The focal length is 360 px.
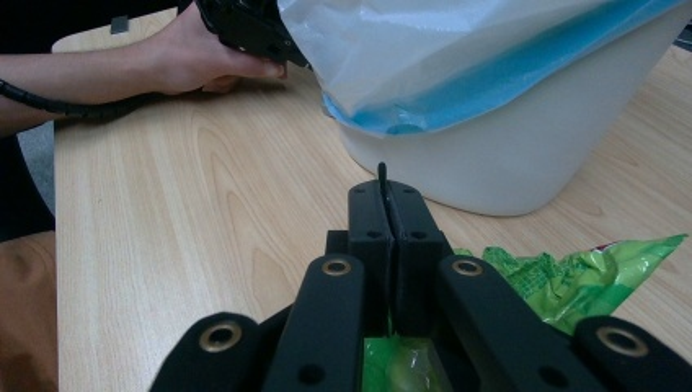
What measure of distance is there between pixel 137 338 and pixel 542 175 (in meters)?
0.263

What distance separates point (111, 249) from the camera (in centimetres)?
25.0

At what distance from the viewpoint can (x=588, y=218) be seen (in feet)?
0.811

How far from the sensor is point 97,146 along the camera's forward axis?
0.321m

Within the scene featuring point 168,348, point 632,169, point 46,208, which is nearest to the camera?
point 168,348

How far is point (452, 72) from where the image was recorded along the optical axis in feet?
0.522

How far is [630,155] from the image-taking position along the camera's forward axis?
0.282 metres

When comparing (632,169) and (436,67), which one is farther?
(632,169)

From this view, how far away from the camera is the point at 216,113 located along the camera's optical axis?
1.120 ft

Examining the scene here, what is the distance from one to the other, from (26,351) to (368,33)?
298mm

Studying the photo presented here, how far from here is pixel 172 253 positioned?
246 mm

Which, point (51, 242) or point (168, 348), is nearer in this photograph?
point (168, 348)

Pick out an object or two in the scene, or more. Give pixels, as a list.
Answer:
- crinkly green plastic wrapper (573, 278)

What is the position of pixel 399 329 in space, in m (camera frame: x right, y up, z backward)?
(0.013, -0.032, -0.084)

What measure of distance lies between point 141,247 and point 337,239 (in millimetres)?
211

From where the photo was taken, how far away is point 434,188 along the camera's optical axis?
0.816 feet

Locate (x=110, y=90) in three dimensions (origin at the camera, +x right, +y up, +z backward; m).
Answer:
(-0.209, 0.093, -0.313)

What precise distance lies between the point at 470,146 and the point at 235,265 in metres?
0.167
